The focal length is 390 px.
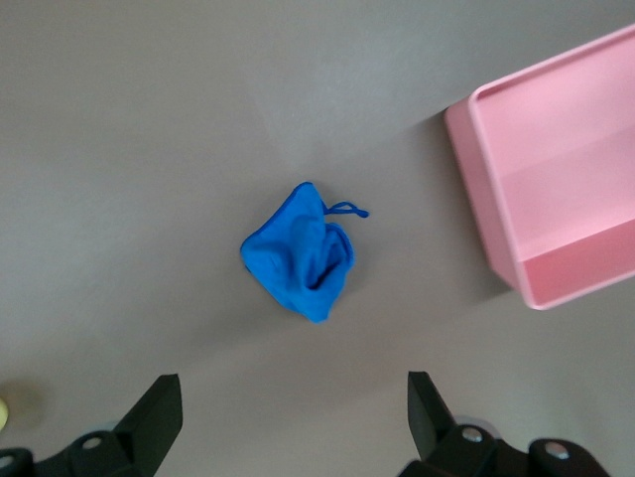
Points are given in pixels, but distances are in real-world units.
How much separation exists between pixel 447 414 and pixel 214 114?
0.417m

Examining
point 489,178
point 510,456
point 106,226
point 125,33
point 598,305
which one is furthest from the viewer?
point 598,305

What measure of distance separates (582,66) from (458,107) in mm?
178

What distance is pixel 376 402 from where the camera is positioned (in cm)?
53.4

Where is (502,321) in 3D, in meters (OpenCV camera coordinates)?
(0.245, 0.109, 0.512)

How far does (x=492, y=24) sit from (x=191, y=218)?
416mm

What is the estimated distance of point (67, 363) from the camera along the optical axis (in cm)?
50.8

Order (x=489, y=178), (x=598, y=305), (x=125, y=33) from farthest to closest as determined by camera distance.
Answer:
(x=598, y=305)
(x=125, y=33)
(x=489, y=178)

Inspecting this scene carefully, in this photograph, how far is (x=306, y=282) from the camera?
0.430 metres

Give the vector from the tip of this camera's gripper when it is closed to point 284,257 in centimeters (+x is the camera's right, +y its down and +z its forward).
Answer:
(-3.1, -3.9, 28.5)

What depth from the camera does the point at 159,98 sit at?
0.439 metres

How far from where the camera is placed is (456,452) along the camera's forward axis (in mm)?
97

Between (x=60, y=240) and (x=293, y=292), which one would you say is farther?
(x=60, y=240)

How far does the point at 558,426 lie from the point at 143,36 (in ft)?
2.448

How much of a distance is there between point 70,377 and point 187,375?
0.512ft

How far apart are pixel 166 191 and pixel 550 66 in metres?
0.457

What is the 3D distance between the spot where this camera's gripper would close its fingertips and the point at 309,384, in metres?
0.387

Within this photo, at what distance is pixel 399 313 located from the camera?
0.506m

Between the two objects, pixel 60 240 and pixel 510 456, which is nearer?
pixel 510 456

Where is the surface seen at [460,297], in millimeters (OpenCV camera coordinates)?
(185, 75, 503)

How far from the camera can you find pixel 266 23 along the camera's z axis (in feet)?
1.393

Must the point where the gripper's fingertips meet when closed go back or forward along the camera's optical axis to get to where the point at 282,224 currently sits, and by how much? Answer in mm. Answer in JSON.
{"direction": "forward", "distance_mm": 302}

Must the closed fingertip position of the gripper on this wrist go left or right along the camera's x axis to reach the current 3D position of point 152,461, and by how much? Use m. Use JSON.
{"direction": "left", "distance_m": 0.044}

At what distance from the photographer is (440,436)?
0.367ft

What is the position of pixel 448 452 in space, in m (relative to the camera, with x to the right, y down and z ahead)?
(0.033, 0.054, 0.097)

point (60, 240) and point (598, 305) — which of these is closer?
point (60, 240)

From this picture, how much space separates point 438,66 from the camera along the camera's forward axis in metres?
0.439
